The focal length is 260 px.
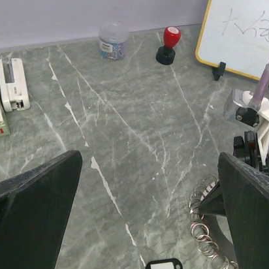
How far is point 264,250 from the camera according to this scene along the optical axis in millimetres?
82

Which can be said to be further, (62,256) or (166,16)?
(166,16)

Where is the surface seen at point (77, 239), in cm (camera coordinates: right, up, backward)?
(-7.0, -13.1, -32.8)

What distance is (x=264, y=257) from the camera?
8.2 cm

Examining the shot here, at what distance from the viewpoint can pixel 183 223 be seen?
14.12 inches

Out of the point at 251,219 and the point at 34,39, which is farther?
the point at 34,39

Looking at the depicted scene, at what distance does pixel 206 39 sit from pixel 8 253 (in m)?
0.557

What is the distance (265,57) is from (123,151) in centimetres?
39.6

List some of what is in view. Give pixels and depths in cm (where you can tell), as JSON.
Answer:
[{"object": "keyring", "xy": [209, 246]}, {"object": "stapler", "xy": [13, 85], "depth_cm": 41.9}]

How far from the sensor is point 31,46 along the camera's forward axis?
0.519 meters

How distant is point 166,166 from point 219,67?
26.5 centimetres

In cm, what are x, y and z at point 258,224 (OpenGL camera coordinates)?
(4.4, -3.2, -8.6)

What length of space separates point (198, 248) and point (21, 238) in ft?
0.990

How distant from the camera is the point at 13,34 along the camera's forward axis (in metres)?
0.512

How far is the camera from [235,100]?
0.822ft

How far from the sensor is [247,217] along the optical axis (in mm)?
98

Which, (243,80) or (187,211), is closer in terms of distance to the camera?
(187,211)

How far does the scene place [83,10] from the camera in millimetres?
534
